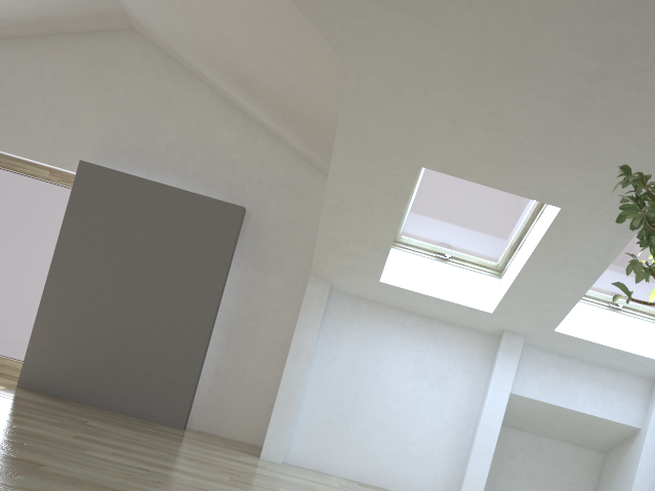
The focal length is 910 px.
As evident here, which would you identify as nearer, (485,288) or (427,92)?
(427,92)

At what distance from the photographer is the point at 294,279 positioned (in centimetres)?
933

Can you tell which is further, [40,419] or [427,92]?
[40,419]

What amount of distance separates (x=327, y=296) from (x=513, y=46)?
12.1 ft

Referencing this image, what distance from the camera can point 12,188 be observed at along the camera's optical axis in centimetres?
965

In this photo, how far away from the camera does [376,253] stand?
7.67 m

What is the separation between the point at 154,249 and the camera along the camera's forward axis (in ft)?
29.7

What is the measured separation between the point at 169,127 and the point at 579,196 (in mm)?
4708

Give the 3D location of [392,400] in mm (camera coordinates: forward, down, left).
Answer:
(8341, 1431, -593)

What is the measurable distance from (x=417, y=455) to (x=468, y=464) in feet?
1.62

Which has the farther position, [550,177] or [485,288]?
[485,288]

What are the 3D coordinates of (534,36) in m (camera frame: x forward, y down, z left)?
(5.14, -1.15, -1.15)

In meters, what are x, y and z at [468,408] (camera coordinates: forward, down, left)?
(8.33, 1.51, -1.32)

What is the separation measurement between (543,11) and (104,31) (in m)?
5.79

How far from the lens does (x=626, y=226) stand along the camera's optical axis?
21.0ft

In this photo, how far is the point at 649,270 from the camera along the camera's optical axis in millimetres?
2285

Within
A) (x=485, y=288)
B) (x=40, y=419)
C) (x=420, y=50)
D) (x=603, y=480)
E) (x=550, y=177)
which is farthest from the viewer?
(x=603, y=480)

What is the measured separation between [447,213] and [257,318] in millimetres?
2594

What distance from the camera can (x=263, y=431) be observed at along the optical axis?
30.0 feet

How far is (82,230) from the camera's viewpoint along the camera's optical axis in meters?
9.07

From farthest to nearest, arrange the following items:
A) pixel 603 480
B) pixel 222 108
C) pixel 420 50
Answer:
pixel 222 108
pixel 603 480
pixel 420 50

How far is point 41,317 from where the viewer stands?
8.96 metres

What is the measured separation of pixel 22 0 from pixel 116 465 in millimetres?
4797
